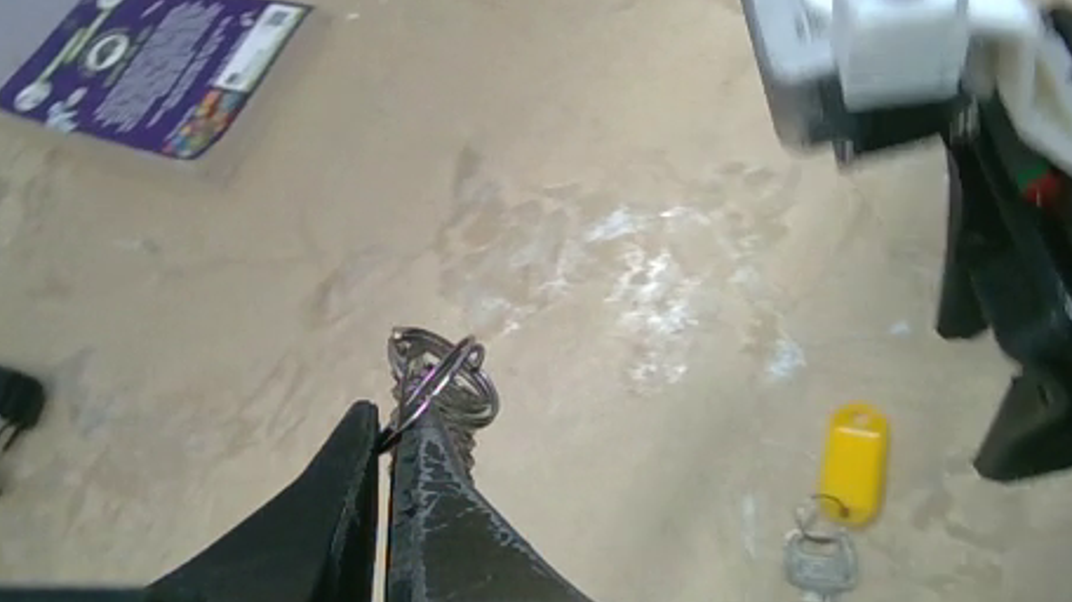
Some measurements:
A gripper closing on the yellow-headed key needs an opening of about 23 mm.
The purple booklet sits 577 mm from the camera.
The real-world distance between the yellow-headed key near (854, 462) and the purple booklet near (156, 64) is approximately 457 mm.
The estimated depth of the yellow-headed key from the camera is 350 mm.
